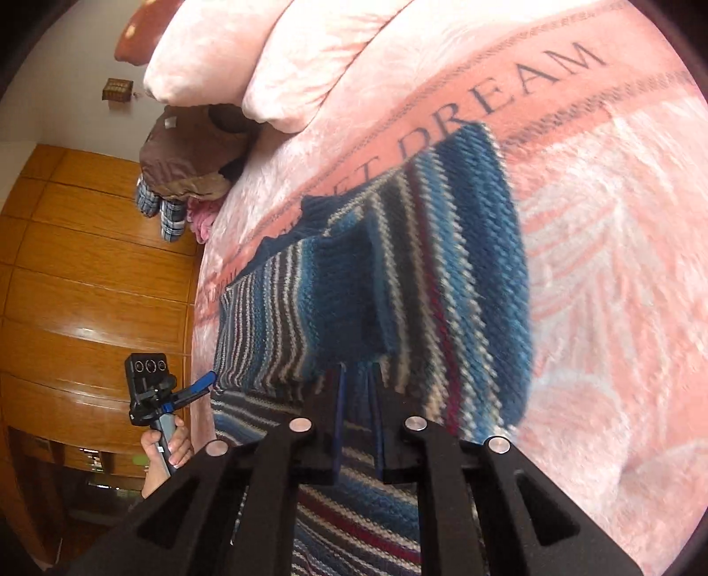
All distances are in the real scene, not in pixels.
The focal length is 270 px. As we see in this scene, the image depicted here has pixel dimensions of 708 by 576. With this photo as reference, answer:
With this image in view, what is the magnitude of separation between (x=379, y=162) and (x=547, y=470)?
0.842 feet

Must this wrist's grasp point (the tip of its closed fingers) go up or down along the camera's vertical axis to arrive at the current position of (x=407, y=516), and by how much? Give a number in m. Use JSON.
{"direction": "down", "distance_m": 0.095}

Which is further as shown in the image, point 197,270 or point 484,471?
point 197,270

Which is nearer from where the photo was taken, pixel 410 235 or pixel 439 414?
pixel 439 414

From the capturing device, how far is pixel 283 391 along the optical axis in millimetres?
241

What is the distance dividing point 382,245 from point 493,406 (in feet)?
0.370

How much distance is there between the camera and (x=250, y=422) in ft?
1.010

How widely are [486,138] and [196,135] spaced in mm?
786

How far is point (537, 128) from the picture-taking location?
11.0 centimetres

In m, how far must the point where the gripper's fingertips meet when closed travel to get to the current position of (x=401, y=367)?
0.027

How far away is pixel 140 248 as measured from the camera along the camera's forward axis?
1.571 m

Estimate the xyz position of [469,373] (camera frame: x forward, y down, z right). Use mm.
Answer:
(111, 32, 52)

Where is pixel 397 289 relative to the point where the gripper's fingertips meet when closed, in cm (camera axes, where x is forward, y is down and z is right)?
(2.2, -4.3, 2.3)

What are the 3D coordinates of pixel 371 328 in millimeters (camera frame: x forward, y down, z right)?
(165, 16, 11)

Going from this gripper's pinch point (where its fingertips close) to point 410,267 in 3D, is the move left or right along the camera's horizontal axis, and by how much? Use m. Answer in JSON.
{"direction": "right", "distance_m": 0.029}

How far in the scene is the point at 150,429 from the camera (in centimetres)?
31.4

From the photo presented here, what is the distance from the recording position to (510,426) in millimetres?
103

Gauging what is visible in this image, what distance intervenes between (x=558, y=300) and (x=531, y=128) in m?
0.106

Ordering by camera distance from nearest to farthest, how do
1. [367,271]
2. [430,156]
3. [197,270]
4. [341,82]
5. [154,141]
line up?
[430,156]
[367,271]
[341,82]
[154,141]
[197,270]

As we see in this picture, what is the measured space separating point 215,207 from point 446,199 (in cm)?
94.1

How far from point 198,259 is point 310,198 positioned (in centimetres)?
204.1

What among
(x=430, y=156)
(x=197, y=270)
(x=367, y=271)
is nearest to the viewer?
(x=430, y=156)

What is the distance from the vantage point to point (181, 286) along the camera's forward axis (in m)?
1.768

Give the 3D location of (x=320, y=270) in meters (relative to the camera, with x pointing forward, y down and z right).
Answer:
(0.216, -0.025, -0.027)

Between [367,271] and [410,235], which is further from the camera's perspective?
[367,271]

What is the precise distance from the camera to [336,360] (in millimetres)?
187

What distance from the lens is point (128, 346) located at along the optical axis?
1.381 m
